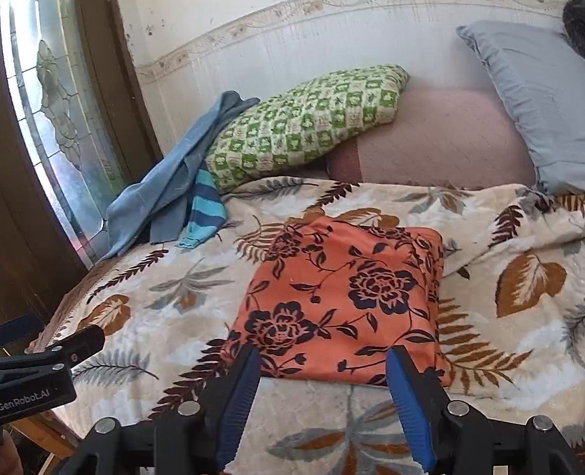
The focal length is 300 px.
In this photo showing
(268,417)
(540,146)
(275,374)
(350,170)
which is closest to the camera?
(268,417)

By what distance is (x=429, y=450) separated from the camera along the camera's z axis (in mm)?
61

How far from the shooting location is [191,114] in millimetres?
1230

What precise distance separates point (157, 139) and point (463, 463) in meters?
1.485

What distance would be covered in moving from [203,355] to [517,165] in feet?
2.470

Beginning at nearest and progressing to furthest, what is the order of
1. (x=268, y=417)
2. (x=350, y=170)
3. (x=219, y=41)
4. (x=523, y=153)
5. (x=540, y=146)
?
1. (x=268, y=417)
2. (x=540, y=146)
3. (x=523, y=153)
4. (x=350, y=170)
5. (x=219, y=41)

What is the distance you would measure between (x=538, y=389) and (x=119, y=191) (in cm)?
139.2

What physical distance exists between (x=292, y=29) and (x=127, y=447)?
1.138 meters

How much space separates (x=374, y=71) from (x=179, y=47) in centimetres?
87.3

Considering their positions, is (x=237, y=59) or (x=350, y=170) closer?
(x=350, y=170)

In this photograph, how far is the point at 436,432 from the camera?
65 mm

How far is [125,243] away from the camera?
0.700 metres

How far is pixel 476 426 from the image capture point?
6.0cm

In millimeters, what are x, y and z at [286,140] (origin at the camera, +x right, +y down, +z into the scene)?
(-17, -234, 692)

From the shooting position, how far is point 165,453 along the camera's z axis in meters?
0.059

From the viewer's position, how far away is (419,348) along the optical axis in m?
0.255

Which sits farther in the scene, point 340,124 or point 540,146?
point 340,124

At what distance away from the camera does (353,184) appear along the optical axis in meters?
0.667

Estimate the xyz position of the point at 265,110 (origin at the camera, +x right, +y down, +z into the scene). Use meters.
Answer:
(-0.078, -0.343, 0.756)

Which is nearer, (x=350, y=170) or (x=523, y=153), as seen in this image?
(x=523, y=153)

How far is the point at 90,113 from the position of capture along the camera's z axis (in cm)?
93.4

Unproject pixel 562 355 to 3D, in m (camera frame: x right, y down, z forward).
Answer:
(0.272, 0.111, 0.190)

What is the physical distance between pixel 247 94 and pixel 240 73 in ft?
0.311
